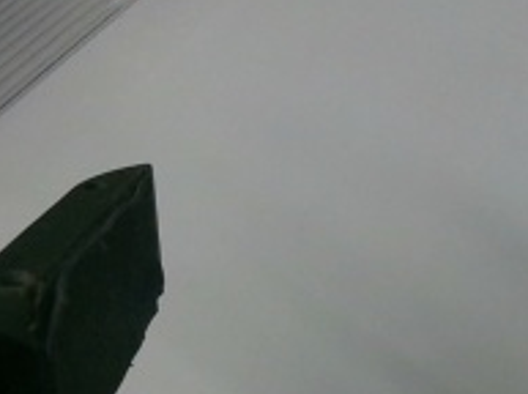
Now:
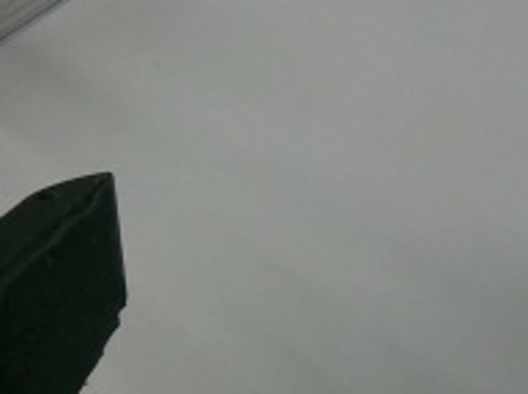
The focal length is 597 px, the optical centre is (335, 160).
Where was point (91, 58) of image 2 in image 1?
[49, 178]
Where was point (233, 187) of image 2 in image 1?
[222, 365]
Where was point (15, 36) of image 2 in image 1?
out of view
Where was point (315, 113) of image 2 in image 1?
[316, 253]
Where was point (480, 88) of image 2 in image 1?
[515, 212]
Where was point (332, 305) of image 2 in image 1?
out of view
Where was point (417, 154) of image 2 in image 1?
[444, 313]
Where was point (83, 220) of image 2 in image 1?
on the gripper
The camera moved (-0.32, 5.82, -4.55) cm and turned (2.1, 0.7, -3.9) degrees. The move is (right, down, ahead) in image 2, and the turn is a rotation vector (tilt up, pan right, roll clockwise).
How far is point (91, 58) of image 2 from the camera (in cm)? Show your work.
In image 1: (49, 178)
Lens distortion: small
Without the rotation = (49, 178) rotated by (-2.1, -0.7, 3.9) degrees = (38, 180)
Disparity in y = 180 - 58 = 122 px
Pixels from centre = 180 - 160 = 20 px
Depth = (focal length * move down - pixels from centre * move ahead) / disparity = (597 * 5.82 - 20 * (-4.55)) / 122 = (3474.54 - (-91)) / 122 = 3565.54 / 122 = 29.2 cm
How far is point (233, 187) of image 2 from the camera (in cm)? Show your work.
In image 1: (222, 365)
Lens distortion: small
Without the rotation = (222, 365) rotated by (-2.1, -0.7, 3.9) degrees = (198, 382)
Disparity in y = 382 - 187 = 195 px
Pixels from centre = 382 - 160 = 222 px
Depth = (focal length * move down - pixels from centre * move ahead) / disparity = (597 * 5.82 - 222 * (-4.55)) / 195 = (3474.54 - (-1010.1)) / 195 = 4484.64 / 195 = 23.0 cm
